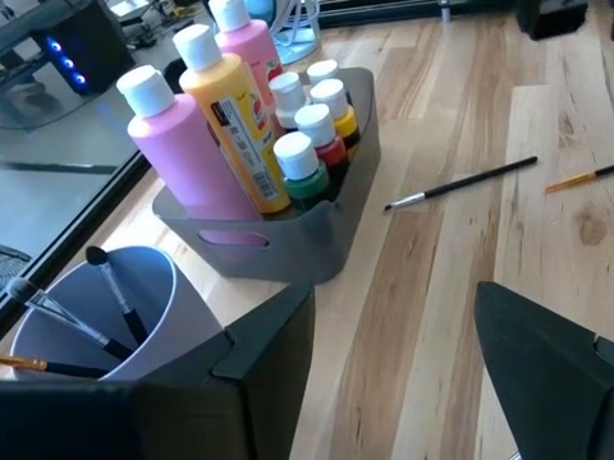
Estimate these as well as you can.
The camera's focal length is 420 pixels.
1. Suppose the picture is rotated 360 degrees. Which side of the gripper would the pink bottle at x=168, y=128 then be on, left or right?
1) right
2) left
2)
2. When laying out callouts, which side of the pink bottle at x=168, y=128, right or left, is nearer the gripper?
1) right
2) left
1)
